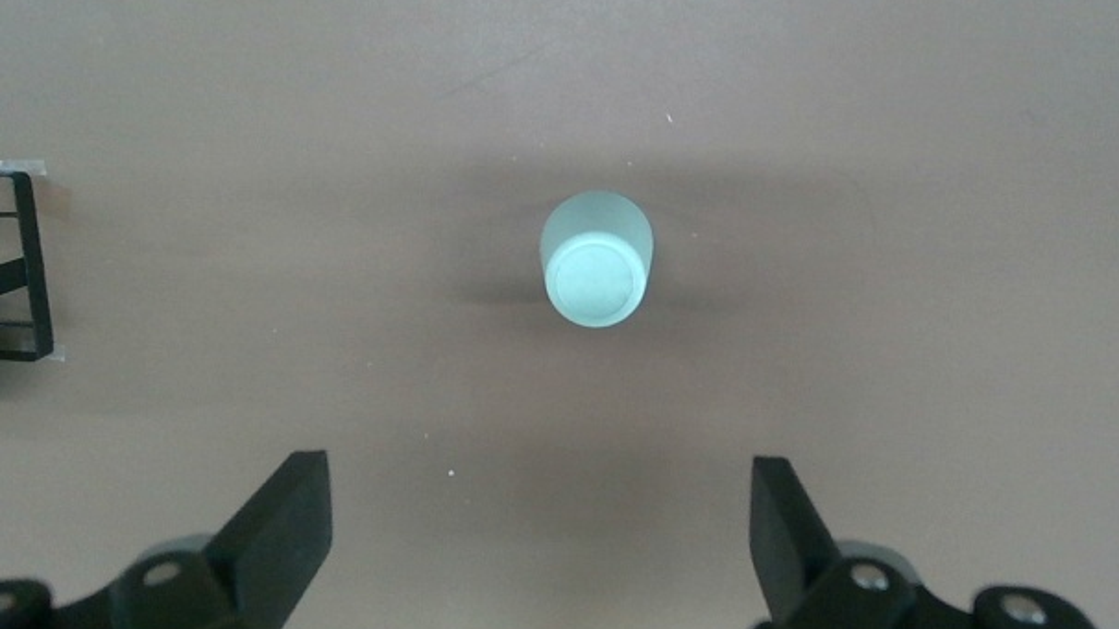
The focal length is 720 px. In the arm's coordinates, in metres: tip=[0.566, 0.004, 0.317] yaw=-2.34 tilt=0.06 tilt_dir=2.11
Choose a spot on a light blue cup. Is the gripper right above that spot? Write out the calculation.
Light blue cup: at (597, 237)
Spot straight below the gripper: (578, 245)
Error right in the image ≈ 0.011 m
Error up in the image ≈ 0.005 m
Image right, in the arm's axes = (cos(yaw), sin(yaw)) = (cos(-2.34), sin(-2.34)) = (-0.696, -0.718)
Image up, in the arm's axes = (-sin(yaw), cos(yaw)) = (0.718, -0.696)
Move = error right × image right + error up × image up = 0.011 × (-0.696, -0.718) + 0.005 × (0.718, -0.696) = (-0.004, -0.011) m
New position = tip + move = (0.566, 0.004) + (-0.004, -0.011) = (0.562, -0.007) m
Length of the move = √((-0.004)² + (-0.011)²) = 0.012 m
Lined up (within 0.02 m)? 0.012 < 0.02, so yes
